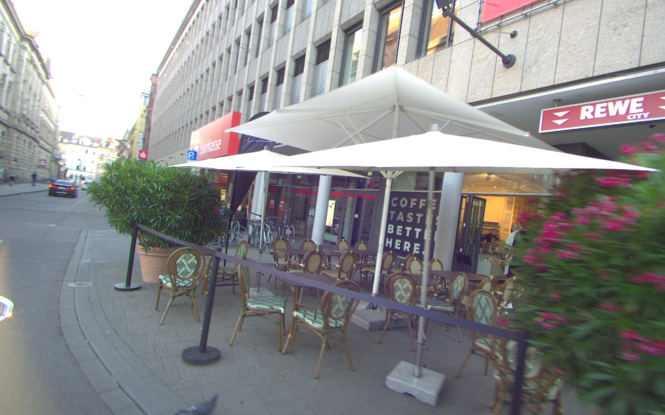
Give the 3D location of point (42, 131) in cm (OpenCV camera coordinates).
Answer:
(-5387, -1526, 6316)

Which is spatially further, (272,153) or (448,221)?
(448,221)

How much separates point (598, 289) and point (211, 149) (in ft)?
61.0

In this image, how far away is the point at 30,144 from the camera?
50.3 m

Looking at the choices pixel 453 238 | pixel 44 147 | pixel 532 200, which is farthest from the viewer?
pixel 44 147

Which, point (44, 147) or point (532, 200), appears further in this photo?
point (44, 147)

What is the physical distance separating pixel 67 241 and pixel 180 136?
25.9 metres

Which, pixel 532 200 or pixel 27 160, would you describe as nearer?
pixel 532 200

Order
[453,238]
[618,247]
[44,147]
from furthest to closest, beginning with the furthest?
[44,147] > [453,238] > [618,247]

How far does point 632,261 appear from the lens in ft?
4.59

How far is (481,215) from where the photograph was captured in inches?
421

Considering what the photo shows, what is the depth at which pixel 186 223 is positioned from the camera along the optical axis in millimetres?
5337

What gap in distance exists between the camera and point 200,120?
87.6 ft

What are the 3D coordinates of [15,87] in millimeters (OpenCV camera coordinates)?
(-38329, -15036, 41139)

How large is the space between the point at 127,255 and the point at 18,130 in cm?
5003

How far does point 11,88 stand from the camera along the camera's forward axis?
40154 mm

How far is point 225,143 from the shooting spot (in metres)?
16.1

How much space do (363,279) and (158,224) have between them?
4433 mm

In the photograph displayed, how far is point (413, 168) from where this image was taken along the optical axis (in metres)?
1.97

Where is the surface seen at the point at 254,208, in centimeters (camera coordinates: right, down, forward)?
(-368, -40, 1581)

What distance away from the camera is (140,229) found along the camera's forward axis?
5247 mm

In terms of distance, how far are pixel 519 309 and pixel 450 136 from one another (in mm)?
5828

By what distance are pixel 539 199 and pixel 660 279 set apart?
882mm
